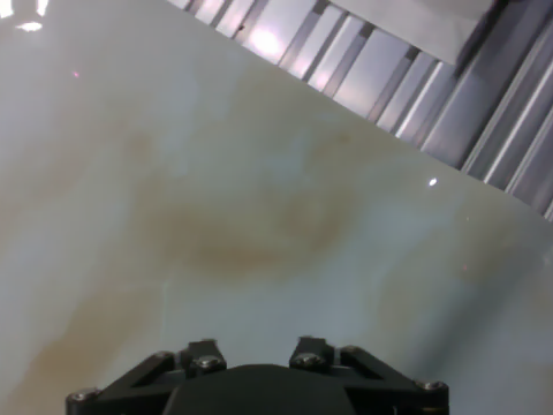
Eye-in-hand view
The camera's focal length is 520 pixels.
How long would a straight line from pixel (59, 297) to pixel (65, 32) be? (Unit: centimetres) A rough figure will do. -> 19 cm
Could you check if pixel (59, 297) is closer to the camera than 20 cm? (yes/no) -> No
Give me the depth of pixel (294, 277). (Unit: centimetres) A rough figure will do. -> 38 cm
